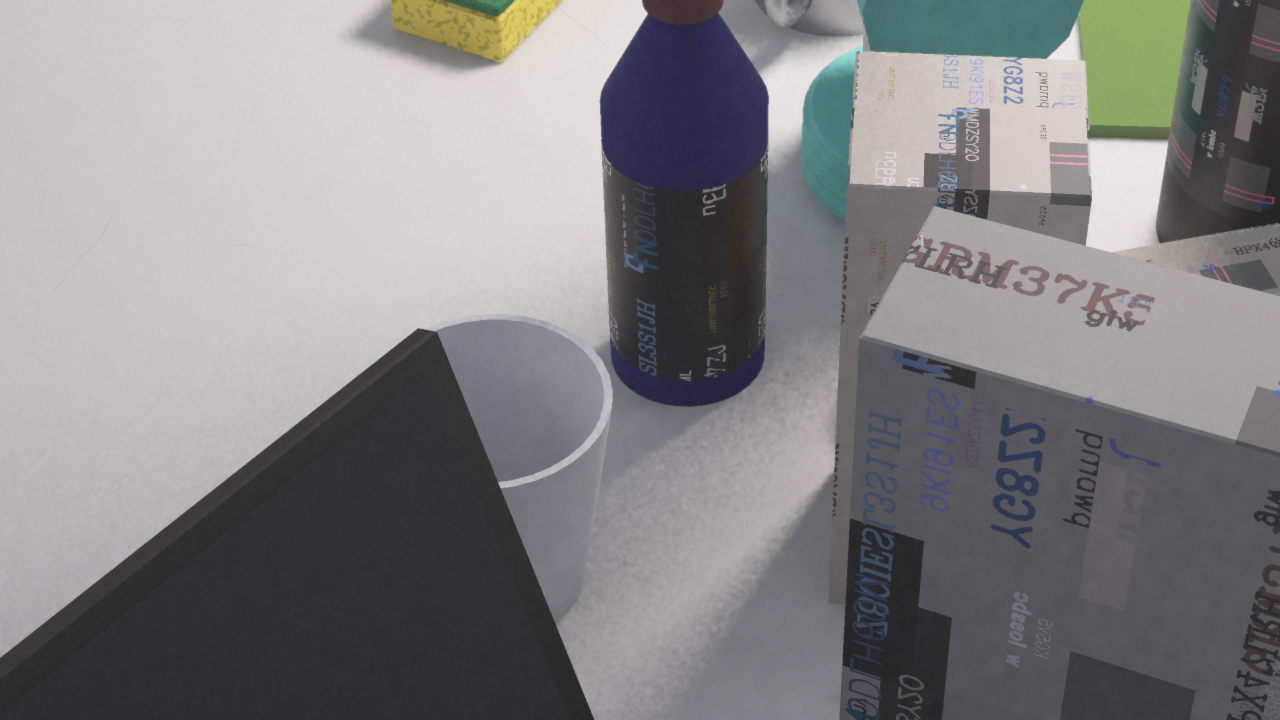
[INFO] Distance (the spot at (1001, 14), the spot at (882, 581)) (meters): 0.398
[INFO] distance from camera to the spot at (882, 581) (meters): 0.649
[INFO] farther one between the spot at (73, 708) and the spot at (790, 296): spot at (790, 296)
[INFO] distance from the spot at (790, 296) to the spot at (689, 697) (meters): 0.221
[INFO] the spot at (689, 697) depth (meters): 0.883
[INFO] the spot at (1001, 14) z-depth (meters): 0.985
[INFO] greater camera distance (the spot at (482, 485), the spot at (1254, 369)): spot at (482, 485)
